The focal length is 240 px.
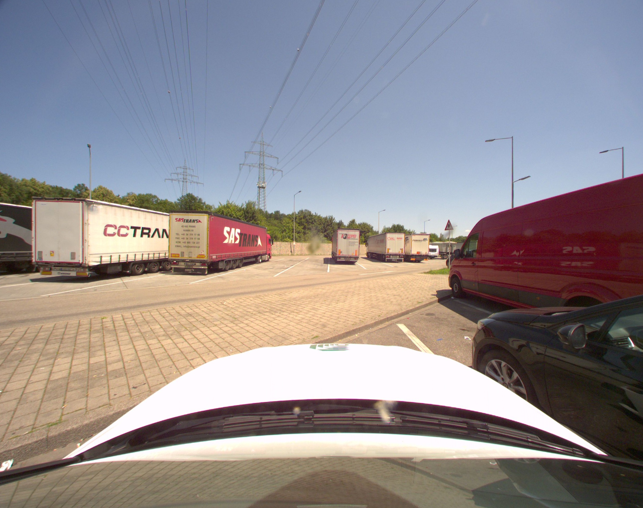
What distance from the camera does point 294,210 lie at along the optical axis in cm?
4826

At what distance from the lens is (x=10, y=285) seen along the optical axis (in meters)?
10.9

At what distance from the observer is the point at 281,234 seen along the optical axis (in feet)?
166

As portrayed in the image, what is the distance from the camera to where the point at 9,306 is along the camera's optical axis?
720 centimetres

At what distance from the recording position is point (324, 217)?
62410 millimetres

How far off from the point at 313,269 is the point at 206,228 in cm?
899

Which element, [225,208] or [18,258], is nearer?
[18,258]

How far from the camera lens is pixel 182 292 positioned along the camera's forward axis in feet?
30.6

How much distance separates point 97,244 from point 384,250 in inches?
1100

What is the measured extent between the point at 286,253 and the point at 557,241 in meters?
45.0

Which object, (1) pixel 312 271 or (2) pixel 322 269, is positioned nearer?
(1) pixel 312 271

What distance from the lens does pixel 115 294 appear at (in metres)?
9.05

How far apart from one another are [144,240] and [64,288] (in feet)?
16.7

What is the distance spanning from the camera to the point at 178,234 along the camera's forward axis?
15.1 m

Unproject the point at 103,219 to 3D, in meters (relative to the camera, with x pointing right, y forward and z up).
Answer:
(-11.35, 12.28, 1.64)

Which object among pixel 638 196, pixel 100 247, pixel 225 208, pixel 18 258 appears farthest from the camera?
pixel 225 208

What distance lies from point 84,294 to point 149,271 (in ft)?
21.9

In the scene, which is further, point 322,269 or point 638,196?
point 322,269

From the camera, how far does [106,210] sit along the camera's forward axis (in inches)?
488

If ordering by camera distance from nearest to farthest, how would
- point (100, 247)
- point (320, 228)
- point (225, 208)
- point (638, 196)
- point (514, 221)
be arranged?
point (638, 196) < point (514, 221) < point (100, 247) < point (225, 208) < point (320, 228)

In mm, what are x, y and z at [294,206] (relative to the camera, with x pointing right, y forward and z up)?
(-6221, 48144, 9130)

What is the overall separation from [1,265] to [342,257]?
25.1 m

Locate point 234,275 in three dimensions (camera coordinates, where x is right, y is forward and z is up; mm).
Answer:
(-5935, 15529, -1481)
